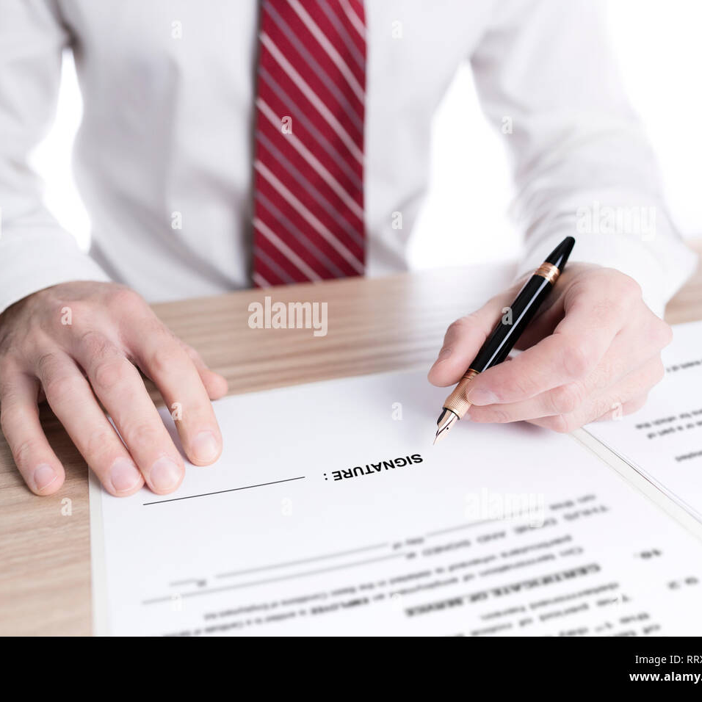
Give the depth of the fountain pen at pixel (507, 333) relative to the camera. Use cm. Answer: ~44.8 cm
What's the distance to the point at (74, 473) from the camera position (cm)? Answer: ~43.4 cm
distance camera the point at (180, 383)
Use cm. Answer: ~44.6 cm
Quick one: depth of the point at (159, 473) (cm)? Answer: ~41.4 cm
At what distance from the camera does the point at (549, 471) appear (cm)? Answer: ~41.7 cm
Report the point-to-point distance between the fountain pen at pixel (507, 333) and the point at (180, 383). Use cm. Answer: ~16.1 cm
